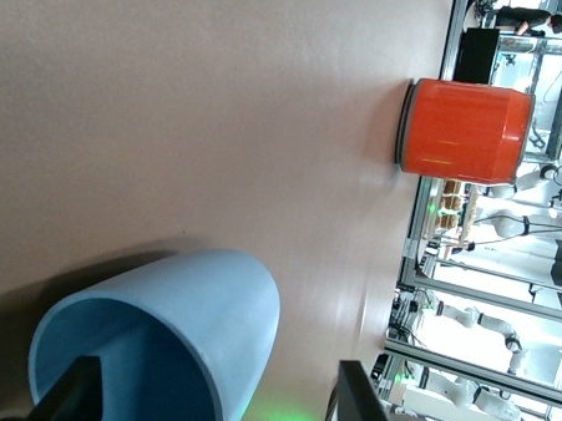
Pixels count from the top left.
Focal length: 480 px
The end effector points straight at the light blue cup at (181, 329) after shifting 11 mm left and 26 mm up.
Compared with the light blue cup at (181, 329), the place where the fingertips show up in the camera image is lower.
